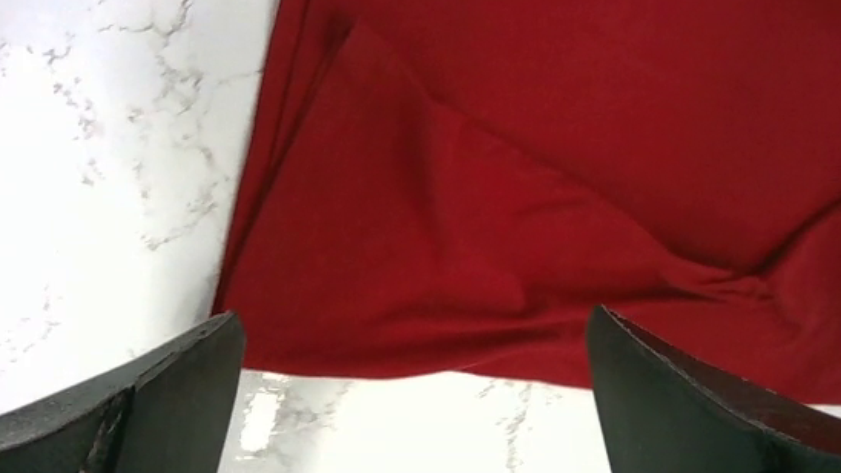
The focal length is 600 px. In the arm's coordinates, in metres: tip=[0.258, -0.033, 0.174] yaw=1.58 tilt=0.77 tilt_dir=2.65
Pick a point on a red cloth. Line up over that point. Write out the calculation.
Red cloth: at (554, 97)
Where the gripper would land: (274, 218)
Offset right in the image ≈ 0.166 m
Offset up in the image ≈ 0.057 m
Image right, in the arm's axes = (cos(yaw), sin(yaw)) = (cos(1.58), sin(1.58)) = (-0.009, 1.000)
Image up, in the arm's axes = (-sin(yaw), cos(yaw)) = (-1.000, -0.009)
Move = offset right · image right + offset up · image up = 0.166 · (-0.009, 1.000) + 0.057 · (-1.000, -0.009) = (-0.058, 0.165) m
Goal = tip + move = (0.258, -0.033) + (-0.058, 0.165) = (0.200, 0.132) m
Distance to move = √((-0.058)² + 0.165²) = 0.175 m
Lined up to begin with (within 0.02 m)? 0.175 ≥ 0.02, so no
